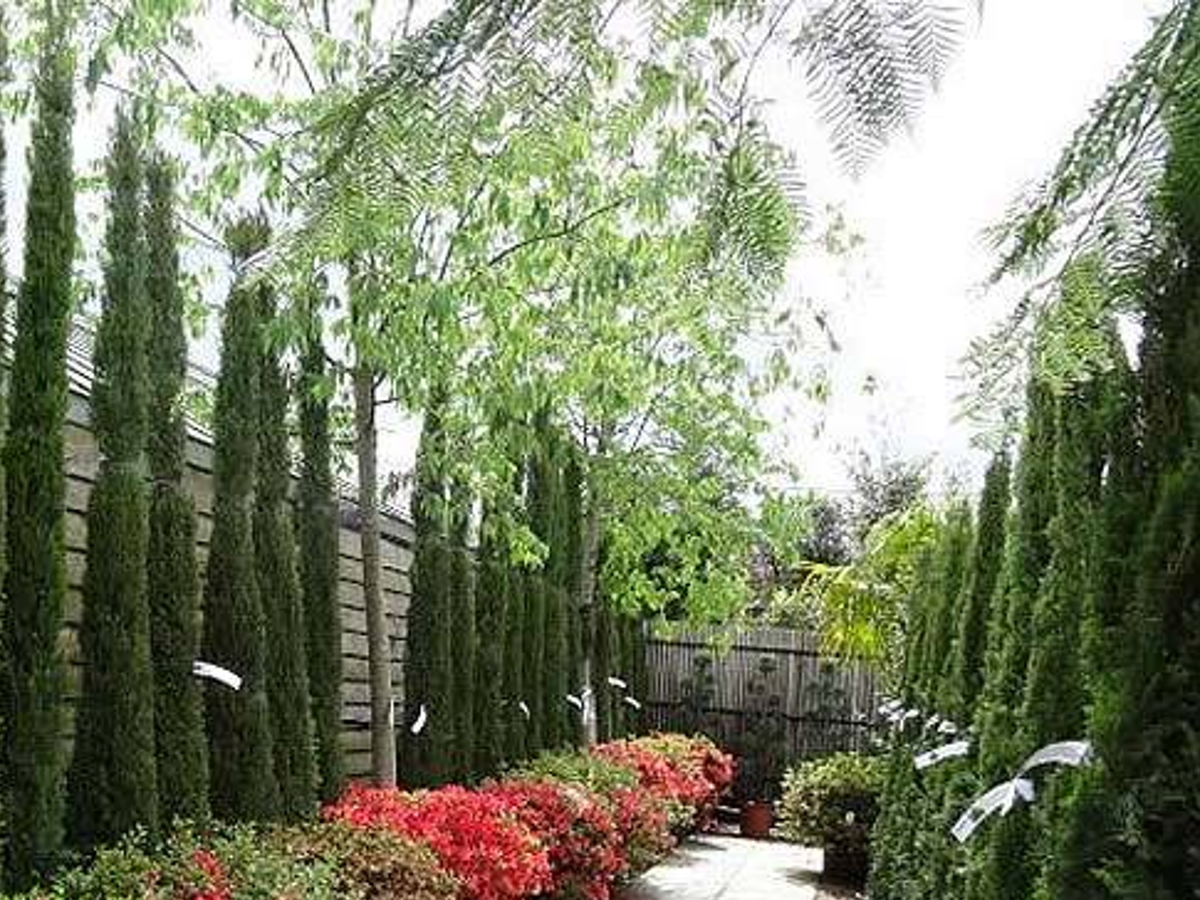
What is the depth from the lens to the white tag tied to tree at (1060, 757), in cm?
280.5
